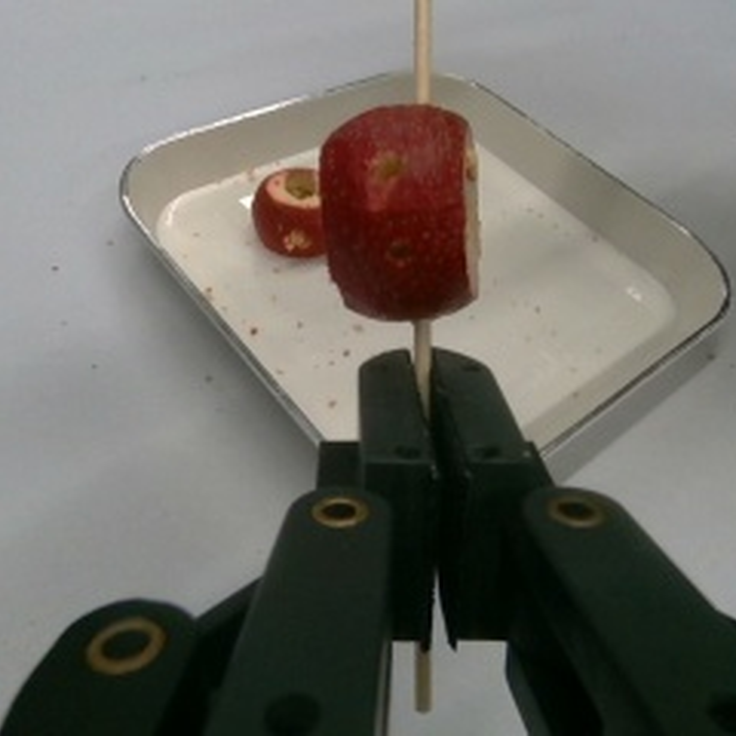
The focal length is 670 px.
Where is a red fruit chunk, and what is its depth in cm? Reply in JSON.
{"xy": [397, 167], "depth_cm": 7.7}
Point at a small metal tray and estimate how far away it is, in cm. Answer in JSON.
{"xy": [605, 283], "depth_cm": 22.2}
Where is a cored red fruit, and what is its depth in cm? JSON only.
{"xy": [283, 207], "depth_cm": 19.7}
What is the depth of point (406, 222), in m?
0.077
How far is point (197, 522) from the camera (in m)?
0.155
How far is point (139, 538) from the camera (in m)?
0.151
